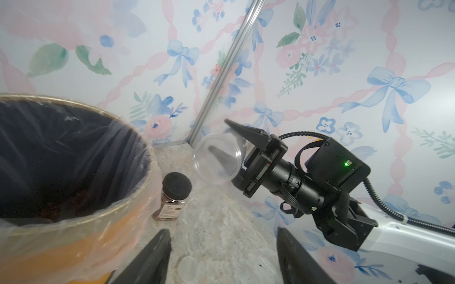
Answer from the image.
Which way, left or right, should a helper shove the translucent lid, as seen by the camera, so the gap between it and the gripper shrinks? right
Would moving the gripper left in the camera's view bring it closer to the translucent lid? yes
